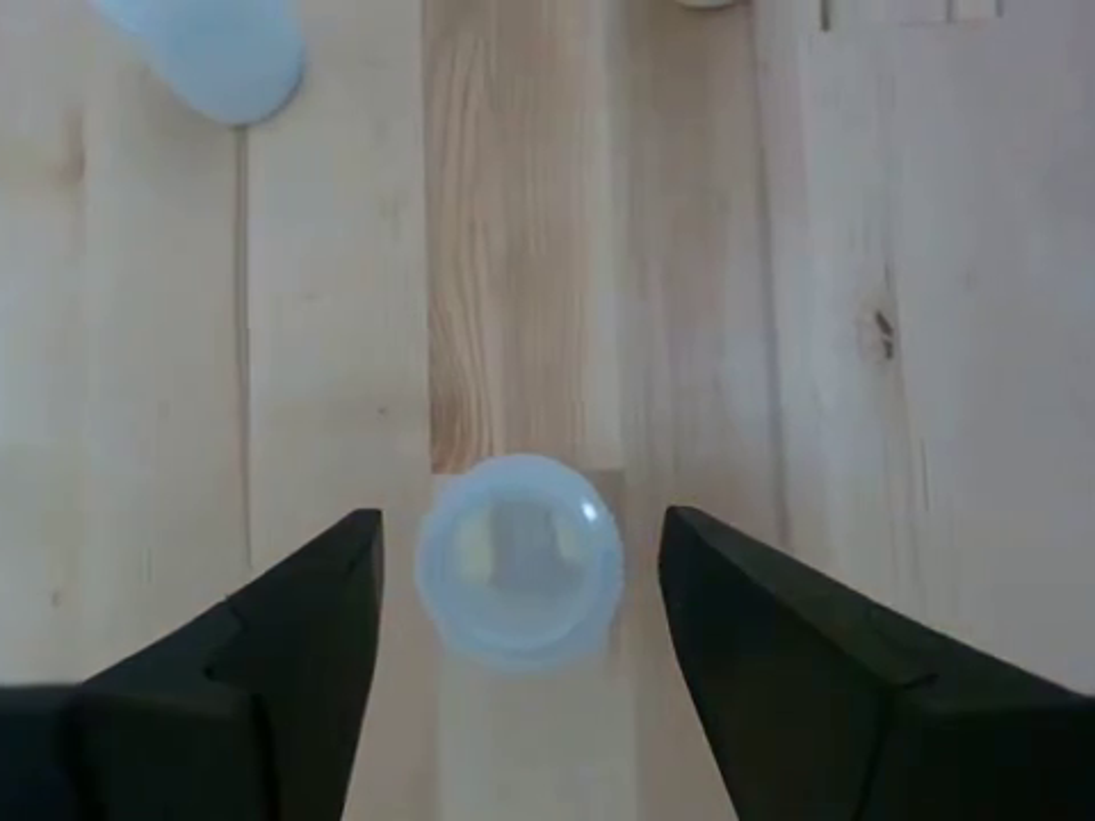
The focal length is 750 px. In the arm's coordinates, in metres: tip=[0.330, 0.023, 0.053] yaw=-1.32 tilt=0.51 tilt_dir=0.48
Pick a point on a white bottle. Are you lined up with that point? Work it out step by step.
White bottle: at (222, 46)
Going straight down, the gripper lands at: (534, 535)
Gap right in the image ≈ -0.061 m
Gap up in the image ≈ 0.098 m
Image right, in the arm's axes = (cos(yaw), sin(yaw)) = (cos(-1.32), sin(-1.32)) = (0.248, -0.969)
Image up, in the arm's axes = (-sin(yaw), cos(yaw)) = (0.969, 0.248)
Move = gap right × image right + gap up × image up = -0.061 × (0.248, -0.969) + 0.098 × (0.969, 0.248) = (0.080, 0.083) m
Goal = tip + move = (0.330, 0.023) + (0.080, 0.083) = (0.410, 0.106) m
Length of the move = √(0.080² + 0.083²) = 0.115 m
Lined up (within 0.02 m)? 0.115 ≥ 0.02, so no
